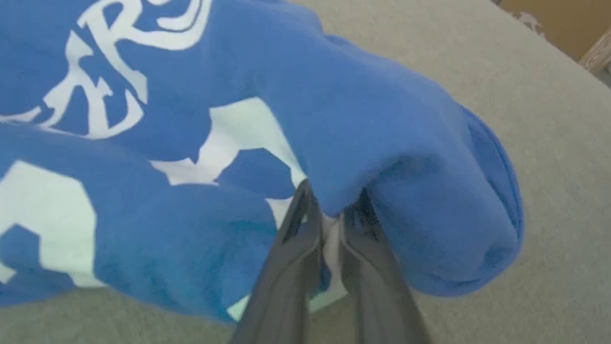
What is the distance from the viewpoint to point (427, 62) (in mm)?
263

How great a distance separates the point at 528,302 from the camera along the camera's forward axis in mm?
174

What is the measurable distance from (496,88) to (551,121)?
0.049 meters

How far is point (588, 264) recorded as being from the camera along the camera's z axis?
19.4cm

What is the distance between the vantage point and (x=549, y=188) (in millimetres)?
216

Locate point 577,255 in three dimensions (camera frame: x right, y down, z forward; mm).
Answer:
(156, 49, 195)

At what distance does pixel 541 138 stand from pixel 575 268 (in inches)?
3.66

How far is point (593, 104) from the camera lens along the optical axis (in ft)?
0.940

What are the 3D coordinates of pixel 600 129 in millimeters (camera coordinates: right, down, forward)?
(242, -33, 267)

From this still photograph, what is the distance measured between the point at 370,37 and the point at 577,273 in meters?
0.207

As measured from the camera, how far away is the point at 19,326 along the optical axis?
129mm

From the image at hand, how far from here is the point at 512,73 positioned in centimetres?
28.2

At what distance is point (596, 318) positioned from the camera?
0.177m

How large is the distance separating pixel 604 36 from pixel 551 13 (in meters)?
0.134

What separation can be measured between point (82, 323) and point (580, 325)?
21.9cm

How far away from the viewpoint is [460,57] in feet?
0.912

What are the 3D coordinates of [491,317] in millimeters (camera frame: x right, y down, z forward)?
(87, 68, 167)
